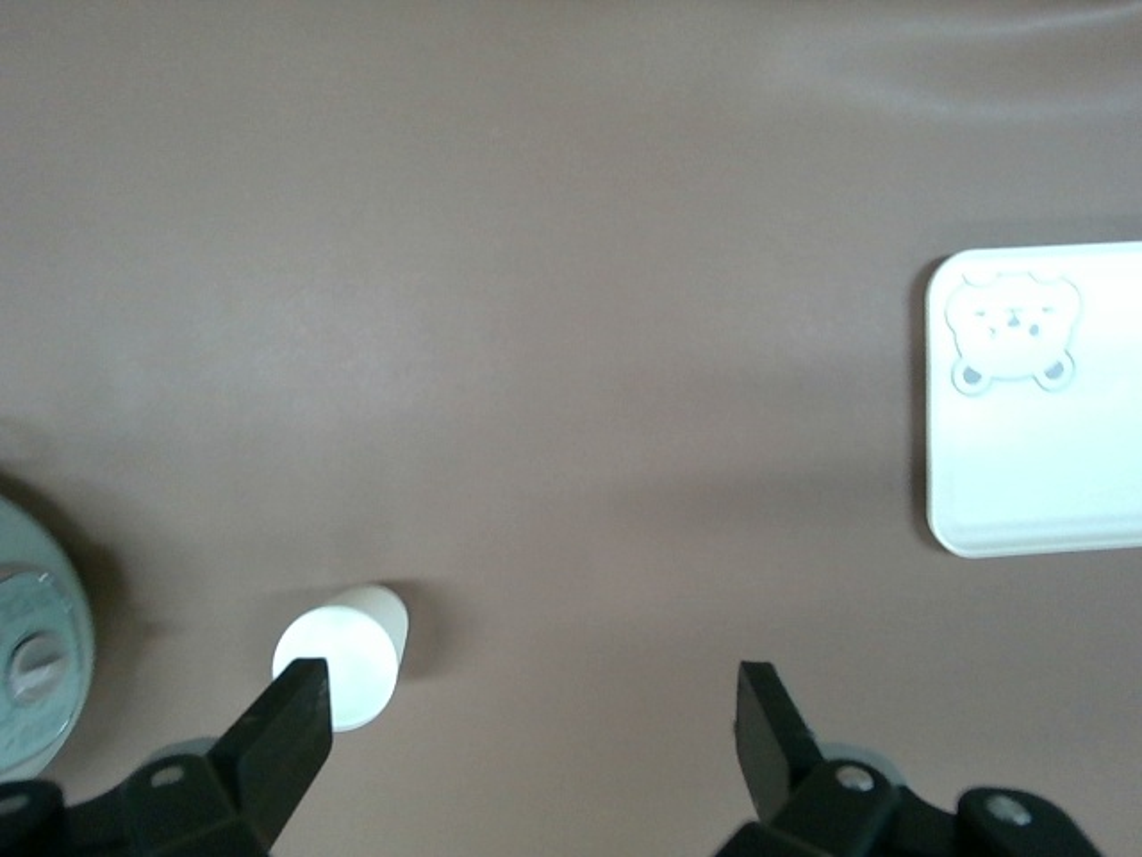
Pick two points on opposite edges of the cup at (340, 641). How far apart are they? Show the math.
Actual size ≈ 7.1 cm
Edges: (306, 613), (395, 687)
Apparent size = √((395 - 306)² + (687 - 613)²) = 116 px
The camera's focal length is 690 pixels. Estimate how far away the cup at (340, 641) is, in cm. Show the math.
Distance = focal length × actual size / apparent size = 690 × 7.1 / 116 = 42.2 cm
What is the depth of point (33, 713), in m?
0.415
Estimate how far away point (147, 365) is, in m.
0.483
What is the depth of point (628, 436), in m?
0.500
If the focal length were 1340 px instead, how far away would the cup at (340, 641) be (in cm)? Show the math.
Distance = focal length × actual size / apparent size = 1340 × 7.1 / 116 = 82.0 cm
